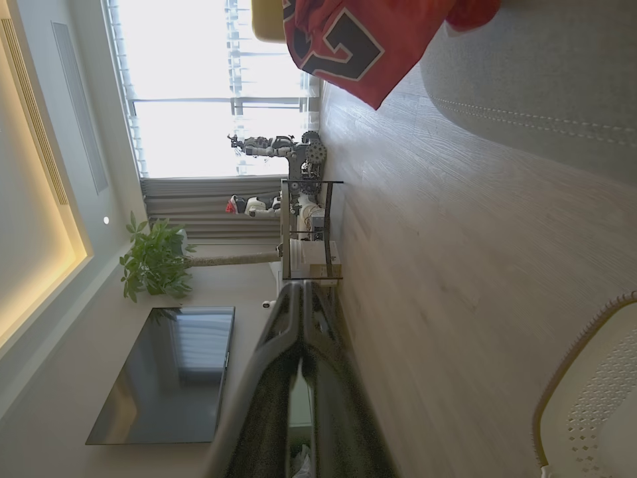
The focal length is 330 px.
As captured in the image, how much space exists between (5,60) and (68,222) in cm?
142.9

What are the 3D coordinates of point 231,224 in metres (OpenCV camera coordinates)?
(-1.072, -0.181, 3.995)

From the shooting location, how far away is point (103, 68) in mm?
3147

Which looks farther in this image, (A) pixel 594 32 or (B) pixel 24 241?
(B) pixel 24 241

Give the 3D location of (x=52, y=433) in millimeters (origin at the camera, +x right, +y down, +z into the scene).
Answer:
(-1866, 1365, 2131)

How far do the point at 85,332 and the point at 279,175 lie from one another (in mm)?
2507

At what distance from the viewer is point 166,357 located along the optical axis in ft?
8.801

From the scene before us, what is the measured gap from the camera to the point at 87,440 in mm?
2109

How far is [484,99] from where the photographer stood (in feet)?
0.865

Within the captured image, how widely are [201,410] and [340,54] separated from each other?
2.544 meters

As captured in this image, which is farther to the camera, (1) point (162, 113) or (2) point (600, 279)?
(1) point (162, 113)

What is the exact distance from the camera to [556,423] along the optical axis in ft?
1.401

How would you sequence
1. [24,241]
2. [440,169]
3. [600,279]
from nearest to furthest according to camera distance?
1. [600,279]
2. [440,169]
3. [24,241]

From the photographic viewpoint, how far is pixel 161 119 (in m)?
3.585

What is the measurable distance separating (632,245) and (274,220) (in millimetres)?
3650

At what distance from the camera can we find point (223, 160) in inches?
150.19

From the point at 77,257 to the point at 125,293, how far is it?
0.607 metres

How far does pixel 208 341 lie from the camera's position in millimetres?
2780

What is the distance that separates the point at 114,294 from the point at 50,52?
2.391m

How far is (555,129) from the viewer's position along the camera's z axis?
0.208 m

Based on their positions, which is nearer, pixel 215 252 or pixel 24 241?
pixel 24 241

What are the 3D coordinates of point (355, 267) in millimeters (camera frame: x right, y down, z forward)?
(227, 182, 2058)

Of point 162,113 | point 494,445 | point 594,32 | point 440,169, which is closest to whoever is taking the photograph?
point 594,32
